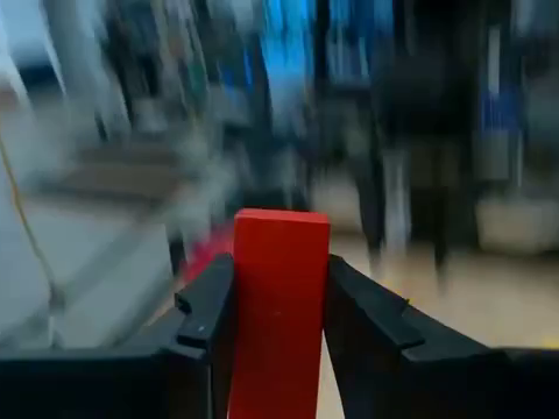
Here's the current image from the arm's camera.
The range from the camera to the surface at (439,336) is 2.5 in.
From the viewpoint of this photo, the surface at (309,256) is 3.7 in away.
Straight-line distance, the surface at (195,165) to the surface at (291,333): 130.5 in.
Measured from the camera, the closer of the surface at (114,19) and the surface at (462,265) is the surface at (462,265).
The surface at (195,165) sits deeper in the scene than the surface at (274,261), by 126.0 in.
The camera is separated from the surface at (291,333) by 3.8 in.
